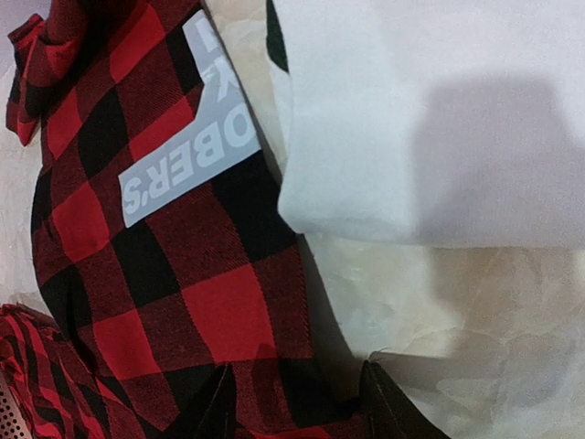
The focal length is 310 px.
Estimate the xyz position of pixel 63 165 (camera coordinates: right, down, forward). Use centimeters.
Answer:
(-13.7, -3.2, 14.8)

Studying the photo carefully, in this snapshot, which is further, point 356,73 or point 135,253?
point 135,253

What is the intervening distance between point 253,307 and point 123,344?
0.292 ft

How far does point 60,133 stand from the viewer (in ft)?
0.507

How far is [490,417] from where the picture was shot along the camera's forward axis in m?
0.080

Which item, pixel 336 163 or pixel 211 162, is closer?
pixel 336 163

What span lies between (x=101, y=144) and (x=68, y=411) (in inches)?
10.32

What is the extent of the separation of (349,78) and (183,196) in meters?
0.080

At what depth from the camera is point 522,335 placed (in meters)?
0.076

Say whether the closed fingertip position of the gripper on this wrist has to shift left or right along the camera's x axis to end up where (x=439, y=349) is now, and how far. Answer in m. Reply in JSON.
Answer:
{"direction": "right", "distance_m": 0.046}

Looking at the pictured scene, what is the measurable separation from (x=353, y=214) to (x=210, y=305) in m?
0.071

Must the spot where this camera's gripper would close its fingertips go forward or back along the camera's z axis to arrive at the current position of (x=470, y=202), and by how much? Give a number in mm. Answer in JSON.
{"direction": "back", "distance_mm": 32}

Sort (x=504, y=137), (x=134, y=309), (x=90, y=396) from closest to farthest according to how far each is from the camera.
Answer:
(x=504, y=137)
(x=134, y=309)
(x=90, y=396)

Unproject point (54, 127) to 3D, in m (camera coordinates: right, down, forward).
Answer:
(-0.158, -0.060, 0.158)

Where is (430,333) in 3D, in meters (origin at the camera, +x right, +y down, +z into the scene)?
(0.043, 0.037, 0.088)

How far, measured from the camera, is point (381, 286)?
0.307 feet

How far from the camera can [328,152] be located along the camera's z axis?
0.074 meters

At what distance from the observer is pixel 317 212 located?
0.079m

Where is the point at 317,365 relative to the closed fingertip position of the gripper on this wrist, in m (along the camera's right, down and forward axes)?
(0.007, -0.001, 0.007)

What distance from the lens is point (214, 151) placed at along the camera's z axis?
0.112 m

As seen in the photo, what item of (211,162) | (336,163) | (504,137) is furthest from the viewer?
(211,162)

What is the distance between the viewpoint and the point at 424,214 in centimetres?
6.7

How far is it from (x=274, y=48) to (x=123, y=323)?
0.475 feet

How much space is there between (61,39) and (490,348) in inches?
8.97

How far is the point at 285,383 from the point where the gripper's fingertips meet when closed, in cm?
1.2

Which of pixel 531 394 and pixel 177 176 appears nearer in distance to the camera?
pixel 531 394

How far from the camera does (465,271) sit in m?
0.083
